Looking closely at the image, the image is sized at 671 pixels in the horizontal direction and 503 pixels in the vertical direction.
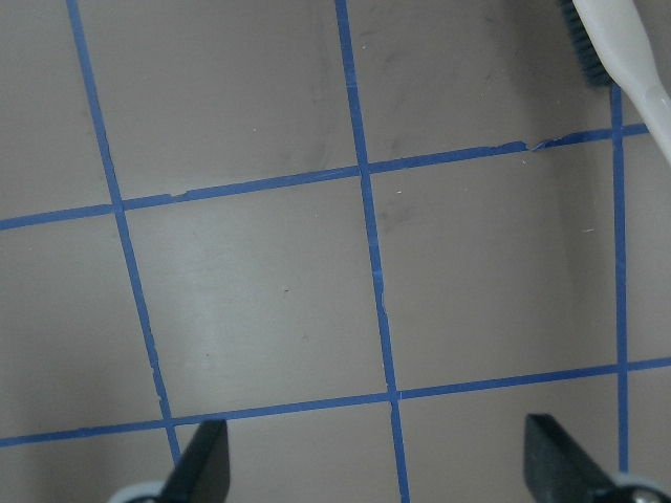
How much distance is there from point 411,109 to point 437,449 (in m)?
0.358

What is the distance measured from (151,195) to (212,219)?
0.063m

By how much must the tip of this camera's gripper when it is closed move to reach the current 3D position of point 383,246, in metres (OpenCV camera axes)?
(0.030, -0.062, 0.320)

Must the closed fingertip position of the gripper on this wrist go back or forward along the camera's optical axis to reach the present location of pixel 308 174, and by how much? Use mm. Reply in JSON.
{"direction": "forward", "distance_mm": 306}

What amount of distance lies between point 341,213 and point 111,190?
0.225 metres

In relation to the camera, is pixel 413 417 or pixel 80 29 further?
pixel 413 417

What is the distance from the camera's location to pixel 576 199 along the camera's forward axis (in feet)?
1.525

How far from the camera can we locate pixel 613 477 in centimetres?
52.8

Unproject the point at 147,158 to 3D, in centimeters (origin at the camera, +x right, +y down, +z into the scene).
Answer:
(-18.7, -8.6, 46.5)

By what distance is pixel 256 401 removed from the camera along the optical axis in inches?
20.46

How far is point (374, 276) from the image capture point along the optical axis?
1.595ft

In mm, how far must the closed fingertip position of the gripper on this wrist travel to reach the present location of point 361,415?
380

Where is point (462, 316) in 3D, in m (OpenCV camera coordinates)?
(0.123, 0.070, 0.493)

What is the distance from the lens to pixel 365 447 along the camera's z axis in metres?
0.529

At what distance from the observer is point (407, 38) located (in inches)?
17.21

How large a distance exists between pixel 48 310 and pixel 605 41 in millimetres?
577

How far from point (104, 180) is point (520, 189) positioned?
40.2 centimetres

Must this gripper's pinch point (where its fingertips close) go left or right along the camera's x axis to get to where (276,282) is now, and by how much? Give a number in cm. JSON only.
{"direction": "left", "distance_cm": 7.7}

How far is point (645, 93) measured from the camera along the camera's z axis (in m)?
0.386

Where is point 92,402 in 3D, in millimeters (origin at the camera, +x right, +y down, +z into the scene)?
(-270, 168, 525)

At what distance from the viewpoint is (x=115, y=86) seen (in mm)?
451

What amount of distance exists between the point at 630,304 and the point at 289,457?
0.391 metres

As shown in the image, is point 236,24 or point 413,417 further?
point 413,417

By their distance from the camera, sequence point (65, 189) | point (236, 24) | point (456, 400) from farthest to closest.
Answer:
point (456, 400) > point (65, 189) > point (236, 24)

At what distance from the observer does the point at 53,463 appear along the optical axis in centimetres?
54.4

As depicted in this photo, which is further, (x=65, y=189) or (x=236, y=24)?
(x=65, y=189)

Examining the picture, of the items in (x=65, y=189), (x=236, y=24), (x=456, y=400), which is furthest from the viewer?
(x=456, y=400)
